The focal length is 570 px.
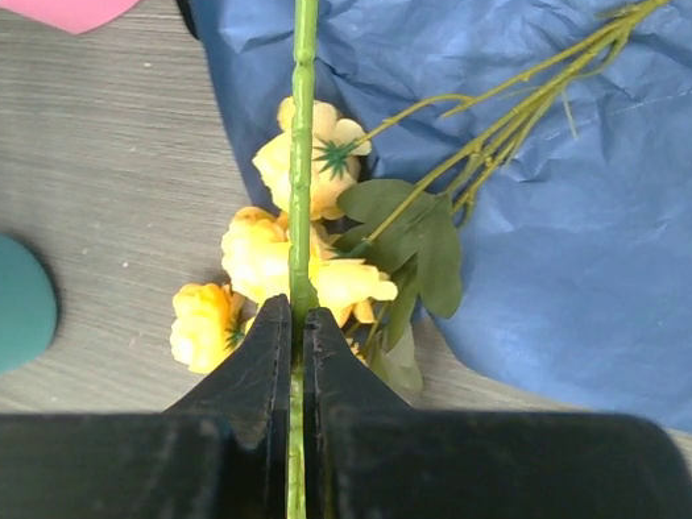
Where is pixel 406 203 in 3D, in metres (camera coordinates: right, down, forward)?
(0.028, -0.027, 0.275)

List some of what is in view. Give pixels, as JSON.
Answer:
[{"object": "green stem", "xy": [306, 125]}]

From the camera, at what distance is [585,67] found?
0.858 ft

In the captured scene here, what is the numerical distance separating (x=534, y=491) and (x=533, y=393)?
0.988 ft

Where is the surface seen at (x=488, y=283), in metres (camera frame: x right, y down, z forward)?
(0.070, 0.012, 0.288)

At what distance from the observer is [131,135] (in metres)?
0.351

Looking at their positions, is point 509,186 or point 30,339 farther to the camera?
point 30,339

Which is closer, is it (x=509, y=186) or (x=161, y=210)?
(x=509, y=186)

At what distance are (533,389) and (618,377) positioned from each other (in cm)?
3.9

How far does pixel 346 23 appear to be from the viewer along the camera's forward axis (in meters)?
0.290

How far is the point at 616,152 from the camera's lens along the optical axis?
26.7cm

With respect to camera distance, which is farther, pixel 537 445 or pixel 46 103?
pixel 46 103

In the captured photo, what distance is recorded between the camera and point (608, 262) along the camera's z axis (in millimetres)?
275

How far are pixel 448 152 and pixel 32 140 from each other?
0.284m

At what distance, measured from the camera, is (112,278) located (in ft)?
1.261

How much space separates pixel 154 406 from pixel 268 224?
185 mm

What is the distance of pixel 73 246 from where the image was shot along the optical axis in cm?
38.8

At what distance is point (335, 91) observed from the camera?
0.946 feet
